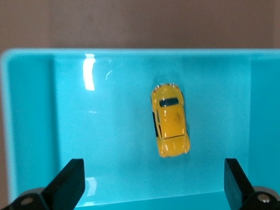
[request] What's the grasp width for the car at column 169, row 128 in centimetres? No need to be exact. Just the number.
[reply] 4
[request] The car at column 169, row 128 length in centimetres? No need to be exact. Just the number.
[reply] 10
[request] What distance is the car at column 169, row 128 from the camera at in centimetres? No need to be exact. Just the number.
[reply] 32
